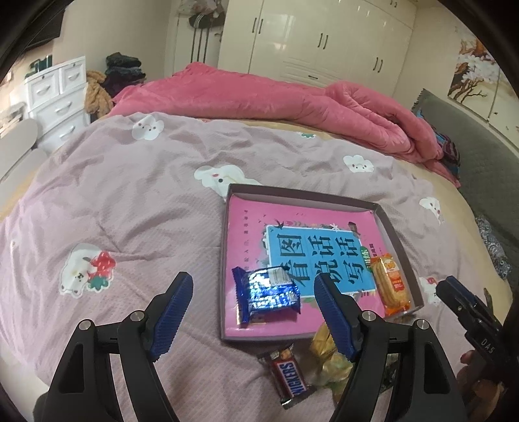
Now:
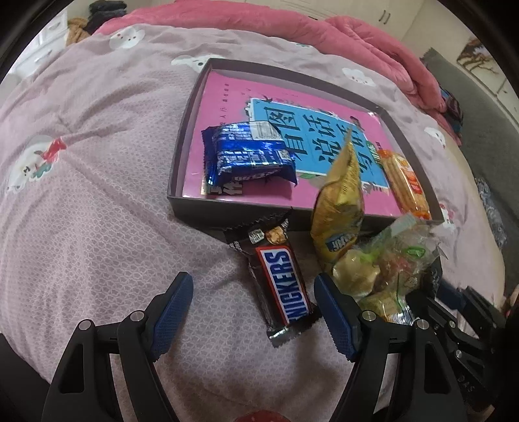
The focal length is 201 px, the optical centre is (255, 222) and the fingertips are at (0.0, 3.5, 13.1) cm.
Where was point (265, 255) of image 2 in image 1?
[280, 365]
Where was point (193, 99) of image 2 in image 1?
[224, 241]
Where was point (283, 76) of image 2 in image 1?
[293, 195]
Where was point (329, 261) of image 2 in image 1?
[321, 358]
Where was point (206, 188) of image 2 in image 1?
[240, 319]
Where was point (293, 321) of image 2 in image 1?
[296, 395]
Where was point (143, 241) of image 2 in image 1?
[204, 356]
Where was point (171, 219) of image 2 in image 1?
[223, 344]
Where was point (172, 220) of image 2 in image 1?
[223, 345]
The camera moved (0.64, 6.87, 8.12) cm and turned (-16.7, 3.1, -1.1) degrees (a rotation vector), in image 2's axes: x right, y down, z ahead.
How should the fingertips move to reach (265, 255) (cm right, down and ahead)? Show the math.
In image 1: (280, 365)
Lens distortion: too large to triangulate
Depth by eye ≈ 10.7 cm
Right of the camera = (x - centre x) * depth / focal length = (265 - 255) * 10.7 / 201 = 0.5 cm
Down from the camera = (y - centre y) * depth / focal length = (255 - 222) * 10.7 / 201 = 1.8 cm
Offset = (right, down, depth) - fingertips = (0.5, 1.8, 10.7) - (0.0, 3.5, 13.1) = (0.5, -1.7, -2.4) cm
Between the fingers? no
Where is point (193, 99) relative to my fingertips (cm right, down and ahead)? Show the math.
In image 1: (224, 241)
Lens distortion: too large to triangulate
Depth by eye ≈ 15.6 cm
Right of the camera ≈ -5.8 cm
Down from the camera ≈ -11.5 cm
Offset = (right, down, depth) - fingertips = (-5.8, -11.5, 15.6) - (0.0, 3.5, 13.1) = (-5.8, -15.0, 2.5) cm
Between the fingers? no
